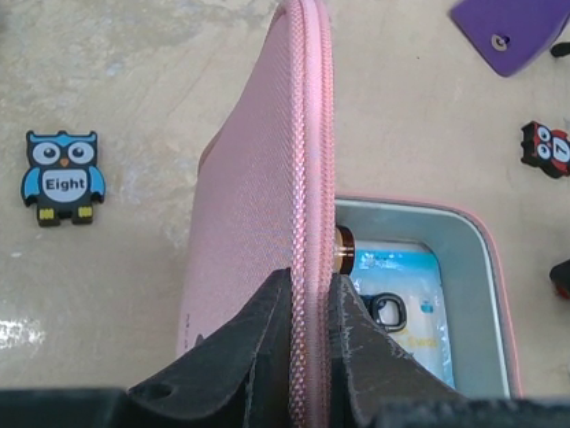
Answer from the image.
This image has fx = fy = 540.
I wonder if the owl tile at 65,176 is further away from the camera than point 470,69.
no
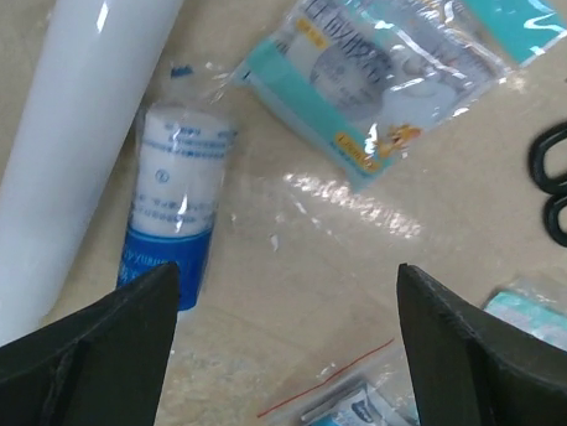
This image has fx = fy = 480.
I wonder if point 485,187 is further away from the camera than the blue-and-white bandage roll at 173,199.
yes
